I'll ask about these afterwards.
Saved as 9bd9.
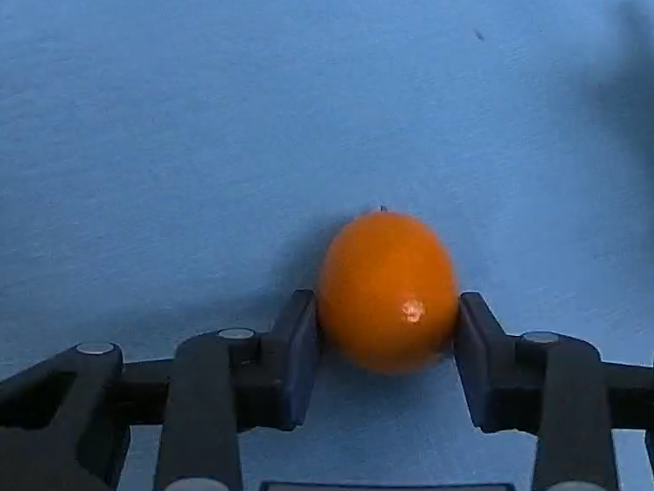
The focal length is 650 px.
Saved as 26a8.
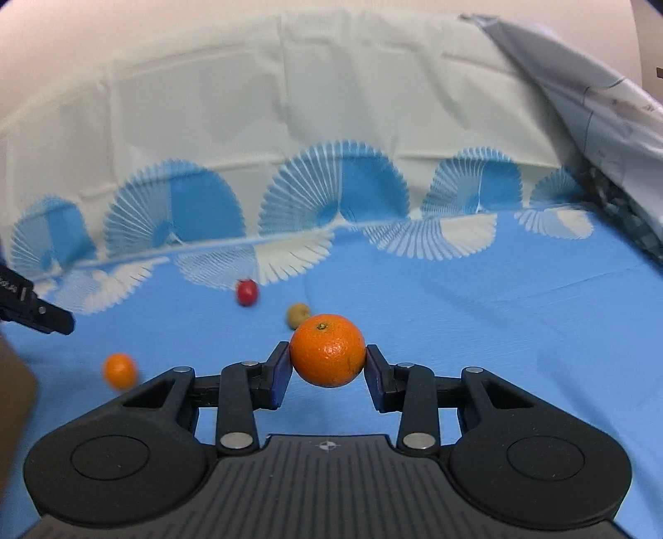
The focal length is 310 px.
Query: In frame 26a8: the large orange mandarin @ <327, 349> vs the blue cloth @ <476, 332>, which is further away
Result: blue cloth
